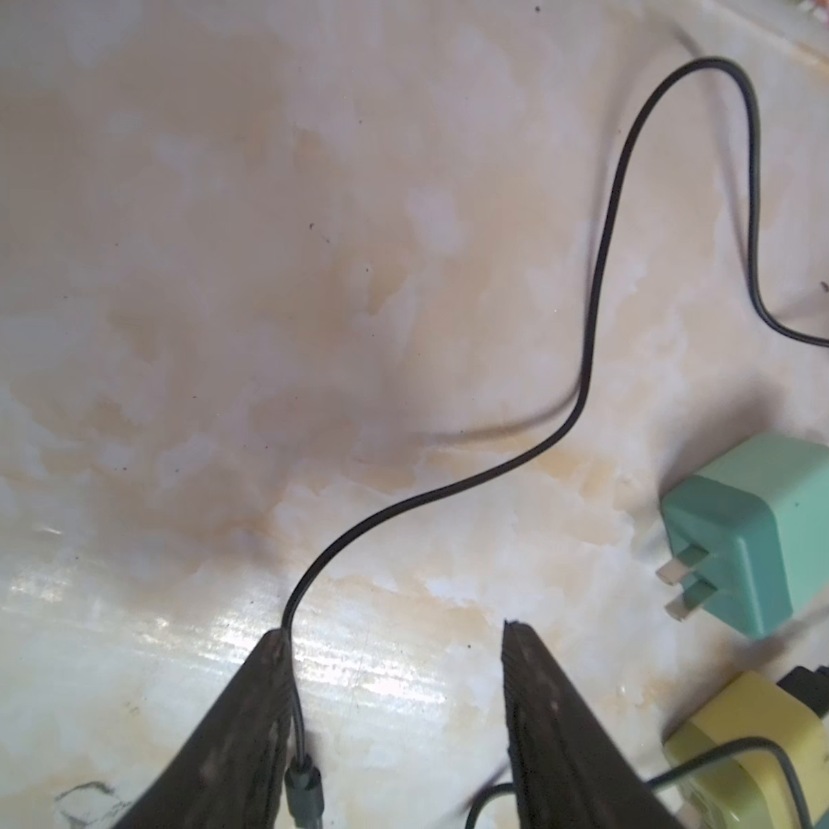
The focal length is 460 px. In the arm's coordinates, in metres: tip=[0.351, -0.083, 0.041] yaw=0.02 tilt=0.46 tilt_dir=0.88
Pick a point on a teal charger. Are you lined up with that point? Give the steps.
Teal charger: at (756, 516)
Going straight down, the gripper lands at: (356, 590)
Gap right in the picture ≈ 0.109 m
Gap up in the picture ≈ 0.016 m
Picture right, in the arm's axes = (cos(yaw), sin(yaw)) = (cos(0.02), sin(0.02)) = (1.000, 0.020)
Picture up, in the arm's axes = (-sin(yaw), cos(yaw)) = (-0.020, 1.000)
Move = gap right · picture right + gap up · picture up = 0.109 · (1.000, 0.020) + 0.016 · (-0.020, 1.000) = (0.109, 0.018) m
New position = tip + move = (0.351, -0.083) + (0.109, 0.018) = (0.460, -0.065) m
Distance to move = √(0.109² + 0.018²) = 0.110 m
Lined up (within 0.02 m)? 0.110 ≥ 0.02, so no
